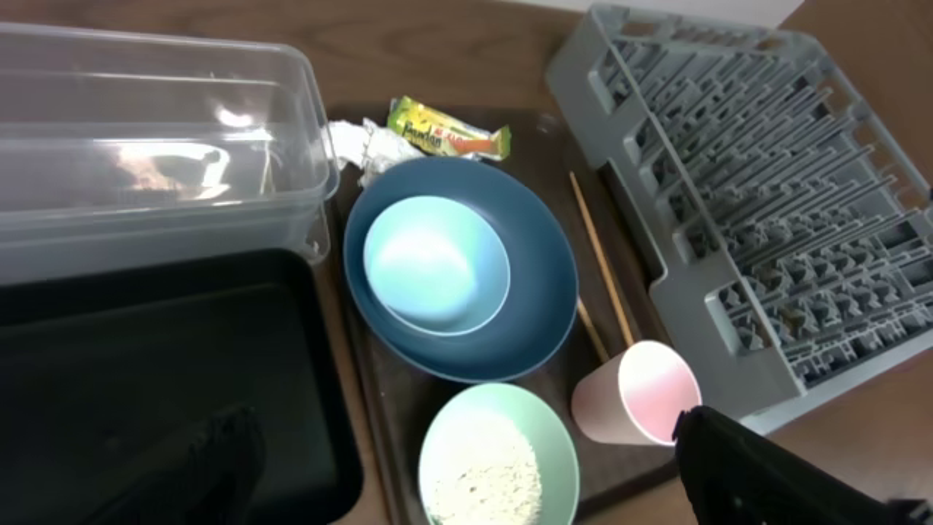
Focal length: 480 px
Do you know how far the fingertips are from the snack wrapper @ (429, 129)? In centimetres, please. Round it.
41cm.
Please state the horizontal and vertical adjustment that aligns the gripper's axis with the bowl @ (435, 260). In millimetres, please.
Move the gripper 30mm to the left and 108mm down.
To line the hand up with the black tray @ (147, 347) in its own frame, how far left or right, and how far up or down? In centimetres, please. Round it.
Move 22cm to the left and 12cm down.
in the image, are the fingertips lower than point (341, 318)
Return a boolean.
True.
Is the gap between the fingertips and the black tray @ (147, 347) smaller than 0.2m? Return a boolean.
False
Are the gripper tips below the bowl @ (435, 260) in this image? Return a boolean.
True.
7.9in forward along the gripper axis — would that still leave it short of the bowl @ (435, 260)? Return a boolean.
True
